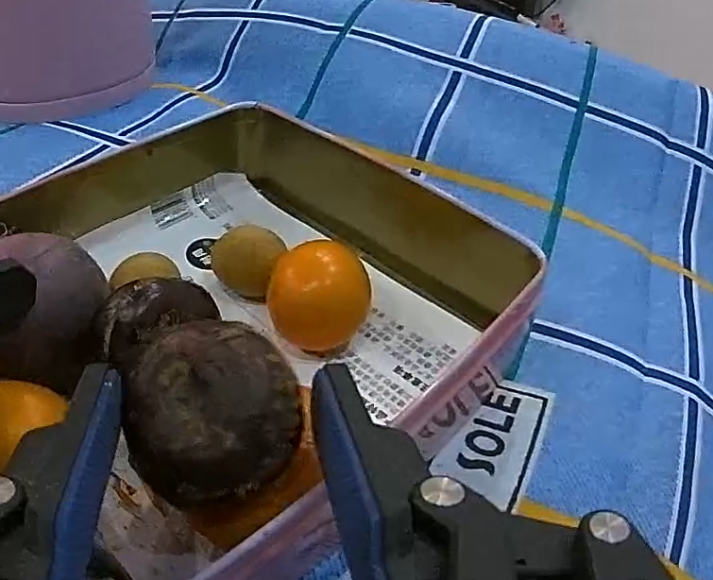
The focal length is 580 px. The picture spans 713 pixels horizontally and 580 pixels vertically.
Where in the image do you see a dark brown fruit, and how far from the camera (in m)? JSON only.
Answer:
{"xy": [208, 413], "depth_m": 0.101}

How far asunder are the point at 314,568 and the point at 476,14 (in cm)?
33.9

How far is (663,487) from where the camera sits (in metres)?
0.172

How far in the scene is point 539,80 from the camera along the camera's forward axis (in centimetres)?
31.7

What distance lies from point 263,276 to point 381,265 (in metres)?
0.053

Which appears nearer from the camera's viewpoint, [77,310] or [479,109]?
[77,310]

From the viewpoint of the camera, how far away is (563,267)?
251mm

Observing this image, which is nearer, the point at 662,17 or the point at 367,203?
the point at 367,203

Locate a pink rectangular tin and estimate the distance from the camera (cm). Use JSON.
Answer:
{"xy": [394, 194], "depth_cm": 21.8}

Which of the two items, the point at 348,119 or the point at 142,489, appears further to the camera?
the point at 348,119

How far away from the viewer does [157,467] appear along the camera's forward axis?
0.101m

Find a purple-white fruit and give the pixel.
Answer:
[41, 307]

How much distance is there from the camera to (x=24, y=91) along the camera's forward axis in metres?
0.296

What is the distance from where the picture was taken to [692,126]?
0.955 ft

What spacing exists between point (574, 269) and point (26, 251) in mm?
220

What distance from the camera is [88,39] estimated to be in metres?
0.296

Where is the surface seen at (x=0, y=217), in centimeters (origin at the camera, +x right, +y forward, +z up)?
(-12.3, 17.3, 2.4)

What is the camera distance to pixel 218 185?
25.6cm

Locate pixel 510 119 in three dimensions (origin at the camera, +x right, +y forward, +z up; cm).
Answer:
(9.0, 30.9, 9.2)

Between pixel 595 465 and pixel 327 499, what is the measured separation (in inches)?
4.21
